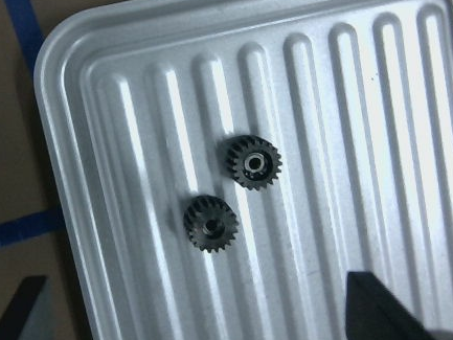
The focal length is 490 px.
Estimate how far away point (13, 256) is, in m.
0.209
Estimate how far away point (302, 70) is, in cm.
20.9
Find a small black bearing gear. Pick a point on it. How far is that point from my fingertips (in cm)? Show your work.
Where the fingertips would meet: at (194, 285), depth ≈ 16.0 cm
Small black bearing gear: at (211, 224), depth ≈ 20.7 cm
Ahead = object depth - fingertip depth = 20.7 - 16.0 = 4.7 cm
Right of the fingertips ≈ 1.1 cm
Down from the fingertips ≈ -0.9 cm
Distance = √(ahead² + right² + down²) = √(4.7² + 1.1² + (-0.9)²) = 4.9 cm
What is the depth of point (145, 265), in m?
0.212
